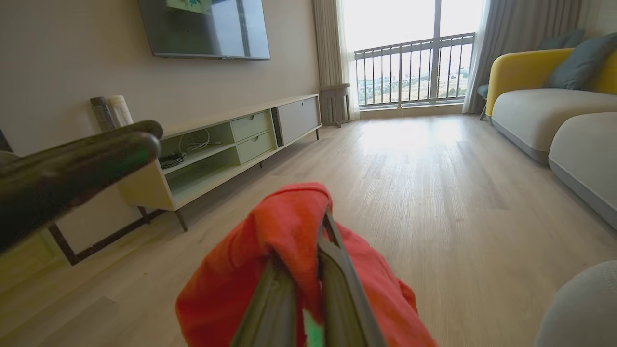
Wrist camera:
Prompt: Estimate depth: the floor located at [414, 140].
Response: Estimated at 227.8 centimetres.

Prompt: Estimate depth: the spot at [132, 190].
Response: Estimated at 125.0 centimetres.

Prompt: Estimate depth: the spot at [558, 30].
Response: Estimated at 244.0 centimetres.

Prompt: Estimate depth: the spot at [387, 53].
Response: Estimated at 344.7 centimetres.

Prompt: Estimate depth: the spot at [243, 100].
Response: Estimated at 214.7 centimetres.

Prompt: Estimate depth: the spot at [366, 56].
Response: Estimated at 355.9 centimetres.

